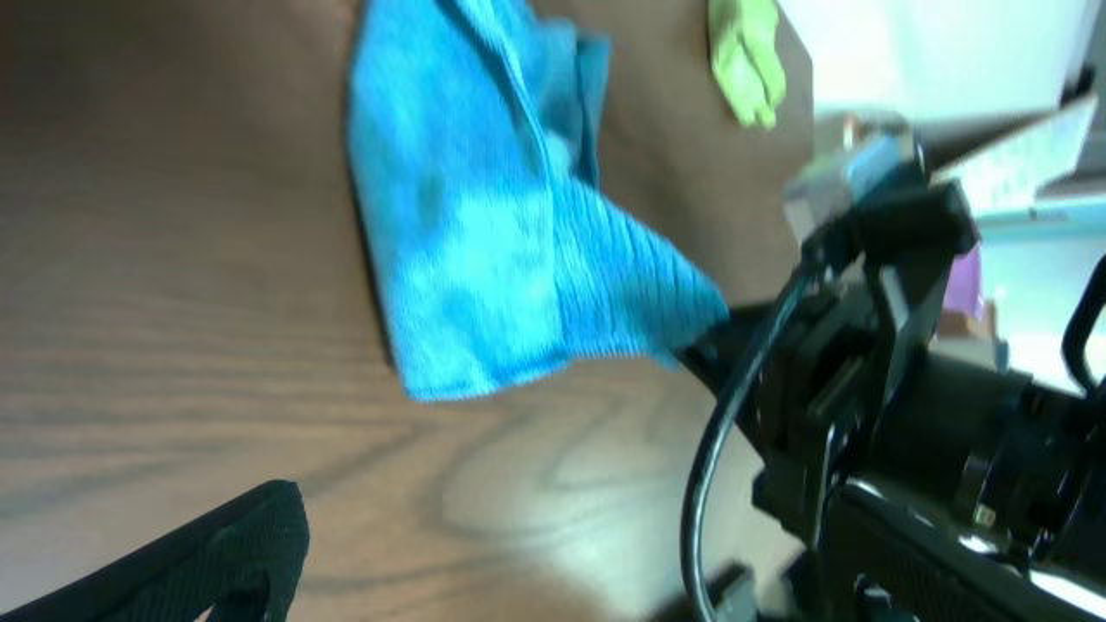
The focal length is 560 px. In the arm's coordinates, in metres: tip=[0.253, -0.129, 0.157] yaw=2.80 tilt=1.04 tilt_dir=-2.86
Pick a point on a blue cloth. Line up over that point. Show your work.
Blue cloth: at (527, 282)
Where the gripper would land: (164, 425)
Gap right in the image ≈ 0.149 m
Gap up in the image ≈ 0.064 m
Image right, in the arm's axes = (cos(yaw), sin(yaw)) = (cos(2.80), sin(2.80)) = (-0.942, 0.335)
Image up, in the arm's axes = (-sin(yaw), cos(yaw)) = (-0.335, -0.942)
Move = gap right × image right + gap up × image up = 0.149 × (-0.942, 0.335) + 0.064 × (-0.335, -0.942) = (-0.162, -0.010) m
New position = tip + move = (0.253, -0.129) + (-0.162, -0.010) = (0.091, -0.139) m
Length of the move = √((-0.162)² + (-0.010)²) = 0.162 m
Lined up before moving (within 0.02 m)? 0.162 ≥ 0.02, so no
